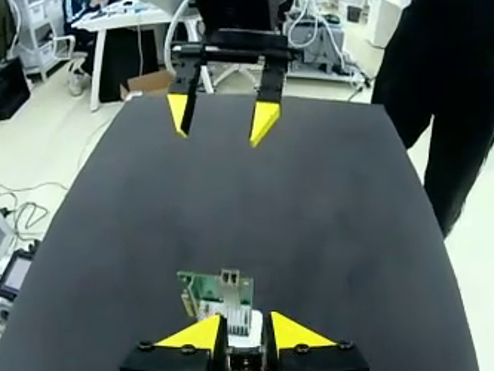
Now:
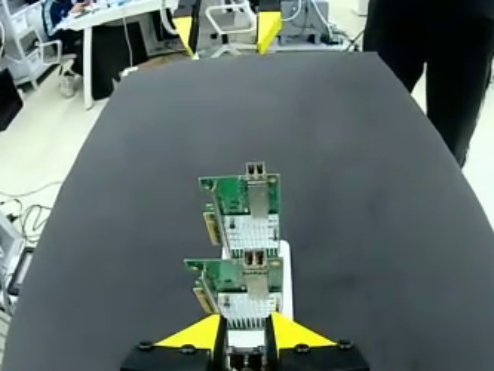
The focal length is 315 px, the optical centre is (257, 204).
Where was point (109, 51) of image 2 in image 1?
[120, 55]
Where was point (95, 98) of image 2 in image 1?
[102, 101]
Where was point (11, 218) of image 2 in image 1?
[4, 213]
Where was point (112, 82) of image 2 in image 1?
[119, 88]
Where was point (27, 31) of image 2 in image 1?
[42, 23]
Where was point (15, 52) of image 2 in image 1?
[28, 42]
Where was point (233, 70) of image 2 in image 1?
[238, 111]
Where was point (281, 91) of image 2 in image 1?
[281, 142]
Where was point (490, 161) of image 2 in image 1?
[486, 210]
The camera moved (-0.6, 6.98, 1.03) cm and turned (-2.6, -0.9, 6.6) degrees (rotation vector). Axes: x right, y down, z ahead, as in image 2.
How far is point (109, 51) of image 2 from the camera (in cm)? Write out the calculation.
In image 1: (120, 55)
Lens distortion: too large to triangulate
Estimated depth ≈ 204.6 cm
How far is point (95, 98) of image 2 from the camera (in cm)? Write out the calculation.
In image 1: (102, 101)
Lens distortion: too large to triangulate
Estimated depth ≈ 230.1 cm
